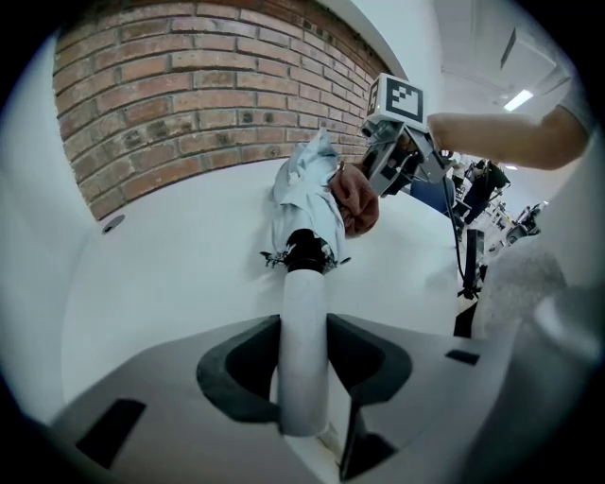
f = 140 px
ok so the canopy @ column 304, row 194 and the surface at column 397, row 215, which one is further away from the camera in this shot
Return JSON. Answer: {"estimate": "surface at column 397, row 215"}
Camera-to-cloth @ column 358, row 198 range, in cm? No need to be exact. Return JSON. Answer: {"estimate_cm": 16}
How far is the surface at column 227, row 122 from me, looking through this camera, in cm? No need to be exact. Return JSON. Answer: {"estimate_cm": 31}
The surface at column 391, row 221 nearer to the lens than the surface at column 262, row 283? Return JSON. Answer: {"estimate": false}
